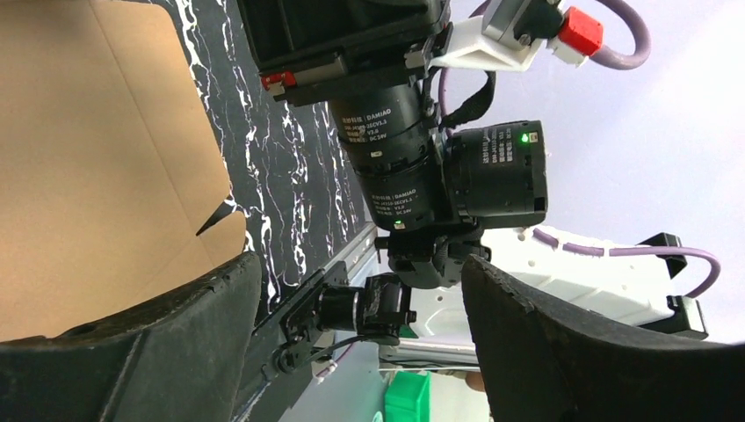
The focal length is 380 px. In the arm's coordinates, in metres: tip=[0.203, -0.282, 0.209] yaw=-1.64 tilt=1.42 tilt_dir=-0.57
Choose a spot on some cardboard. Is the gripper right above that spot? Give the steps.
Cardboard: pixel (115, 186)
Where the gripper would land: (27, 264)
Gap right in the image: about 0.044 m
Gap up in the image: about 0.054 m
Image right, in the arm's axes = (cos(yaw), sin(yaw)) = (cos(-1.64), sin(-1.64)) = (-0.069, -0.998)
Image up, in the arm's axes = (-sin(yaw), cos(yaw)) = (0.998, -0.069)
Move = gap right * image right + gap up * image up = 0.044 * (-0.069, -0.998) + 0.054 * (0.998, -0.069) = (0.051, -0.048) m
New position = tip + move = (0.203, -0.282) + (0.051, -0.048) = (0.254, -0.330) m
Length of the move = sqrt(0.051^2 + (-0.048)^2) = 0.070 m
Lined up (within 0.02 m)? 0.070 >= 0.02, so no
